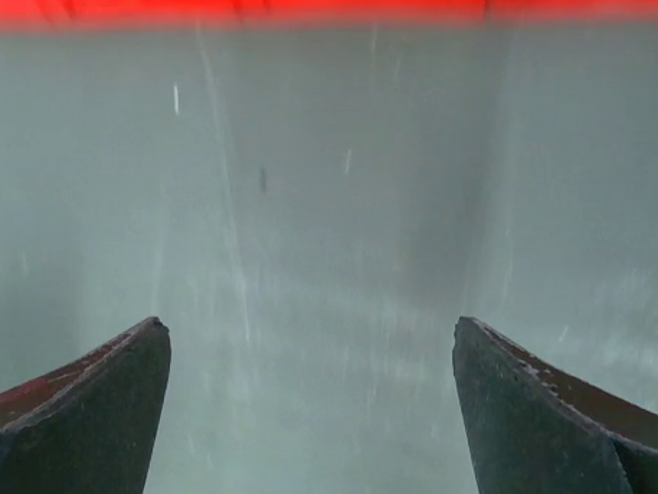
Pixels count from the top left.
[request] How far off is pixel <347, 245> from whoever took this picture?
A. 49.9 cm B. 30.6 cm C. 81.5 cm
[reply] B
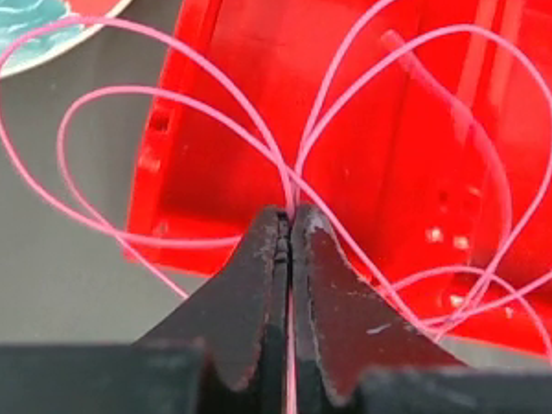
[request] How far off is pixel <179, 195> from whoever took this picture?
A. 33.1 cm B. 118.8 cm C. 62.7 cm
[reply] A
